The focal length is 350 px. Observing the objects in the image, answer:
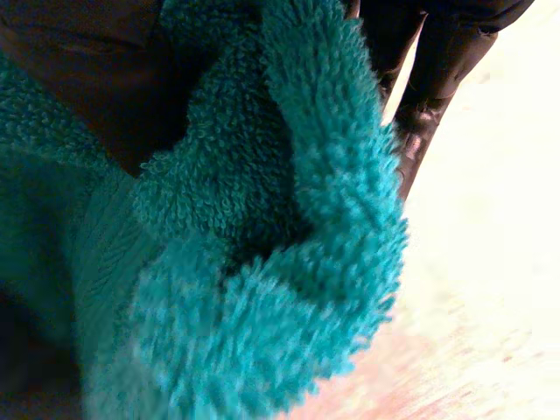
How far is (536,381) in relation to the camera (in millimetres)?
636

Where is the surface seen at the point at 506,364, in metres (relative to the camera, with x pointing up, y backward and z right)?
(-0.286, -0.621, 0.417)

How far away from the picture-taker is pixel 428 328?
58.9cm

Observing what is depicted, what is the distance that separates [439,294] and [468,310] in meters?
0.07

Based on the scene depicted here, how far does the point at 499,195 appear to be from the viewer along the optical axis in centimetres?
53.5

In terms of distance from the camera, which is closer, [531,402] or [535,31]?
[535,31]

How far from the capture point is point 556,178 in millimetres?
534

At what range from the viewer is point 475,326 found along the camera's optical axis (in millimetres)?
596

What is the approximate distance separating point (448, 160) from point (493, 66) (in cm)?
14.2

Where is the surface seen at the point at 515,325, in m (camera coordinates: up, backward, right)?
(-0.209, -0.601, 0.420)

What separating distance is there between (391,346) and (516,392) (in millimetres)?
276

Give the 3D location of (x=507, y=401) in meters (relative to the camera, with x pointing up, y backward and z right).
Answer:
(-0.364, -0.641, 0.433)

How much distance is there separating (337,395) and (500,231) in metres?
0.39

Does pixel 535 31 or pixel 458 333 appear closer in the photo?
pixel 535 31

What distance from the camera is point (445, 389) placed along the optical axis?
62.6 cm

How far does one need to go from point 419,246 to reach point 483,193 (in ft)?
0.41

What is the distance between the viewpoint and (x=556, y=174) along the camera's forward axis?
53.2 cm

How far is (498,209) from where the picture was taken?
541mm

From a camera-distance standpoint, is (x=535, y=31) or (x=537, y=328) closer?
(x=535, y=31)

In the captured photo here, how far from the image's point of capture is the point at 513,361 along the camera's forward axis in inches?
24.42

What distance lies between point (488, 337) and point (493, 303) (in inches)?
2.64
